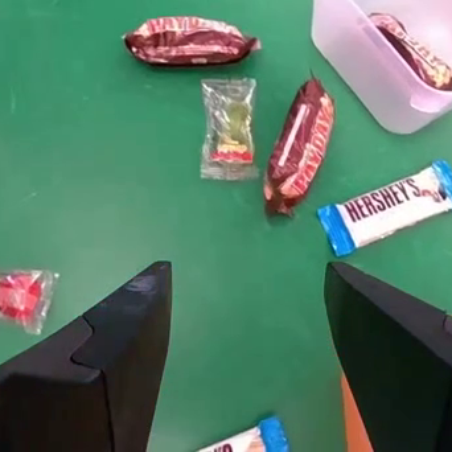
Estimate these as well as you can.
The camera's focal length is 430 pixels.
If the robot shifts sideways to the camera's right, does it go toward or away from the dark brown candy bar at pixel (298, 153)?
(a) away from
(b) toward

b

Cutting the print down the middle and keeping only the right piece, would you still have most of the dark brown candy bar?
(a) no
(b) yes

b

